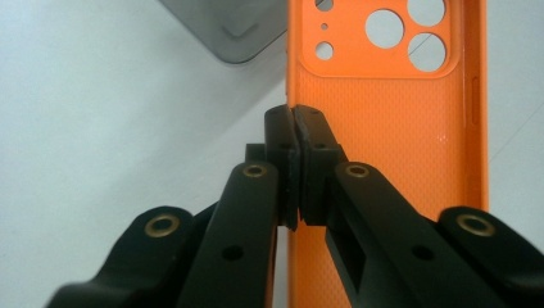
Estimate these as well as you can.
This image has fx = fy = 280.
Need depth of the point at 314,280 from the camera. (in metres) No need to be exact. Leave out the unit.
0.10
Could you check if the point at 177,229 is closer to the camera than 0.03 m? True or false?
false
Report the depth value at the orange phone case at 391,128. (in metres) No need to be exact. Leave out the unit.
0.10
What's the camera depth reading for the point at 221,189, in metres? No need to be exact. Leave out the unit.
0.18
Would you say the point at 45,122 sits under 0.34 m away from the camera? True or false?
true
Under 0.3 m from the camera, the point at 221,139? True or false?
true
